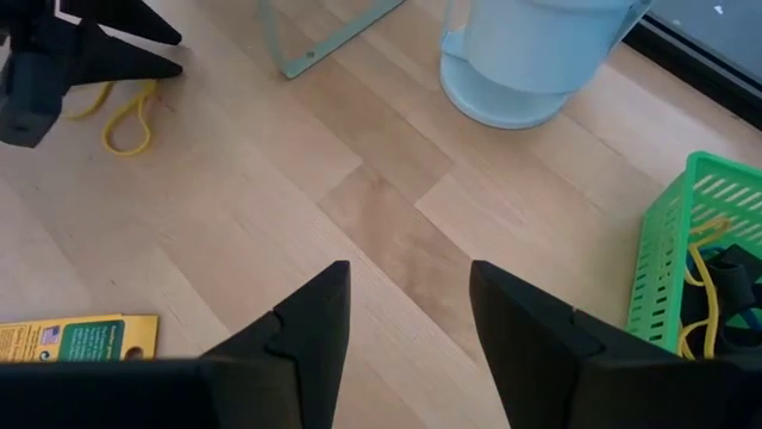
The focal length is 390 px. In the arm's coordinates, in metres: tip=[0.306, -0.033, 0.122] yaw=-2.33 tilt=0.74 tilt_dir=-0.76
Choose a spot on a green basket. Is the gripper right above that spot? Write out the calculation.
Green basket: at (716, 191)
Going straight down, the gripper lands at: (396, 328)
Offset right in the image ≈ 0.197 m
Offset up in the image ≈ 0.078 m
Image right, in the arm's axes = (cos(yaw), sin(yaw)) = (cos(-2.33), sin(-2.33)) = (-0.688, -0.725)
Image up, in the arm's axes = (-sin(yaw), cos(yaw)) = (0.725, -0.688)
Move = offset right × image right + offset up × image up = 0.197 × (-0.688, -0.725) + 0.078 × (0.725, -0.688) = (-0.079, -0.196) m
Goal = tip + move = (0.306, -0.033) + (-0.079, -0.196) = (0.227, -0.229) m
Length of the move = √((-0.079)² + (-0.196)²) = 0.211 m
Lined up (within 0.02 m)? 0.211 ≥ 0.02, so no
